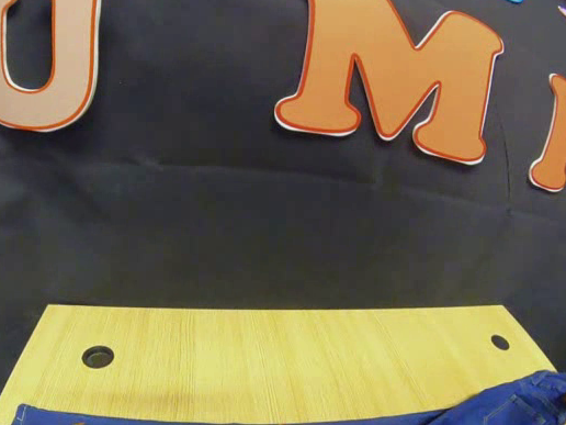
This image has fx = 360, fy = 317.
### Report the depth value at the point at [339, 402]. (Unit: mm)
494 mm

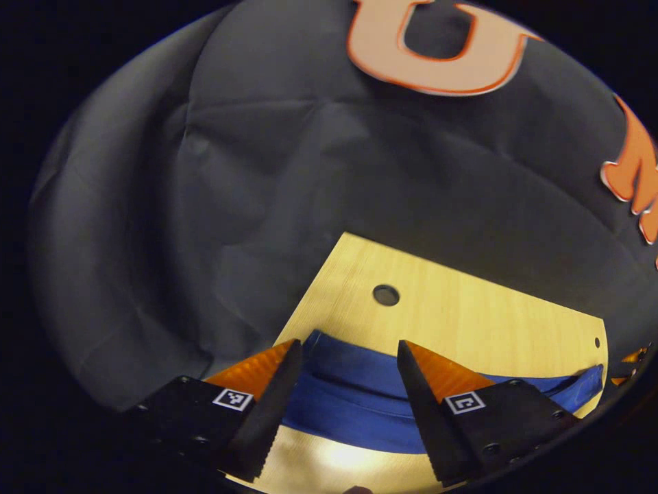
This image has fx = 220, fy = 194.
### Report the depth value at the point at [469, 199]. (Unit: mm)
331 mm

